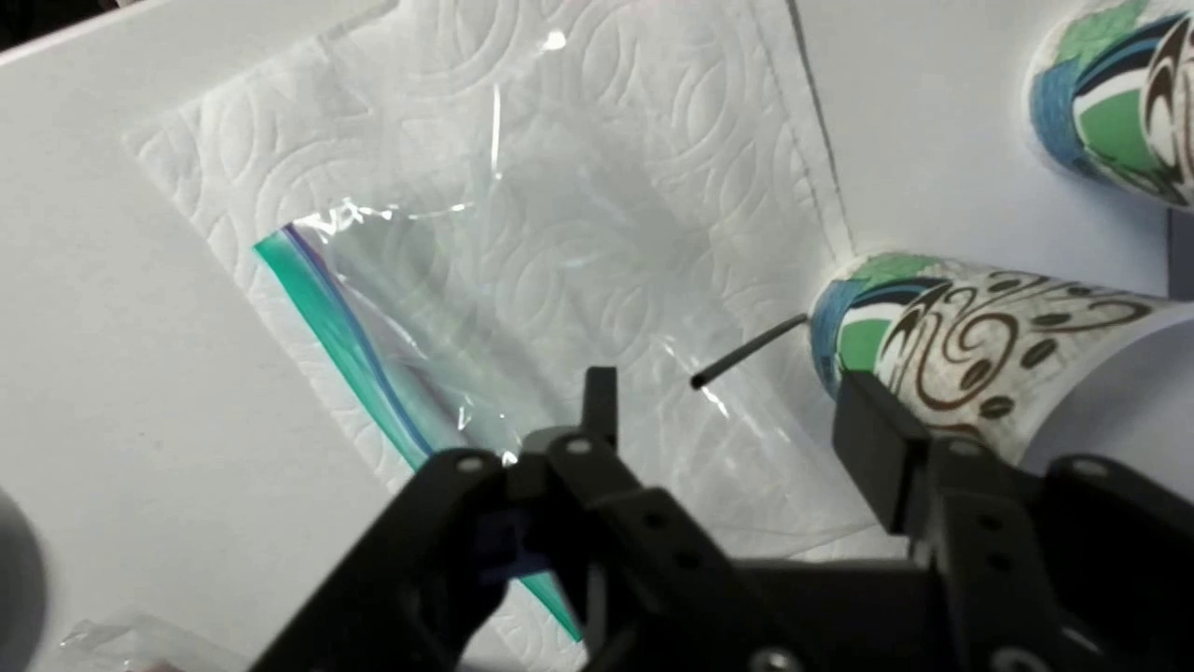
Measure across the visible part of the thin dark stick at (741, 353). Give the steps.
Physical size ≈ 4.9 cm
Edges: (690, 386), (806, 313)
Apparent size = √((806 - 690)² + (386 - 313)²) = 137 px
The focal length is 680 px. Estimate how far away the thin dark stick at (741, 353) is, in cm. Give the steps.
Depth = focal length × physical size / apparent size = 680 × 4.9 / 137 = 24.3 cm
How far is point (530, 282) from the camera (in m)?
0.22
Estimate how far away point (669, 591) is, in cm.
8.1
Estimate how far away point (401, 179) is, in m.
0.20
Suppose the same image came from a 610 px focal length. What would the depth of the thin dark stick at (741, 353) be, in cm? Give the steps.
Depth = focal length × physical size / apparent size = 610 × 4.9 / 137 = 21.8 cm
